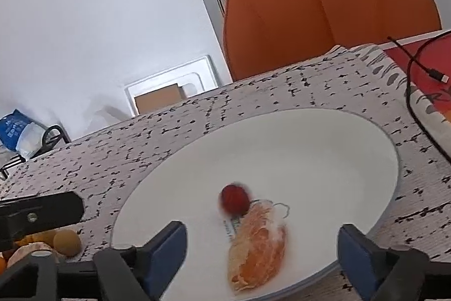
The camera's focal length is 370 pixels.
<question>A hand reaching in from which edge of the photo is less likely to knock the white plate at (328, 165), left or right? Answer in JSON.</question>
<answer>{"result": "left"}</answer>
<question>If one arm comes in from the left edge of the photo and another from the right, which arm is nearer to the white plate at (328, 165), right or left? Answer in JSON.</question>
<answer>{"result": "right"}</answer>
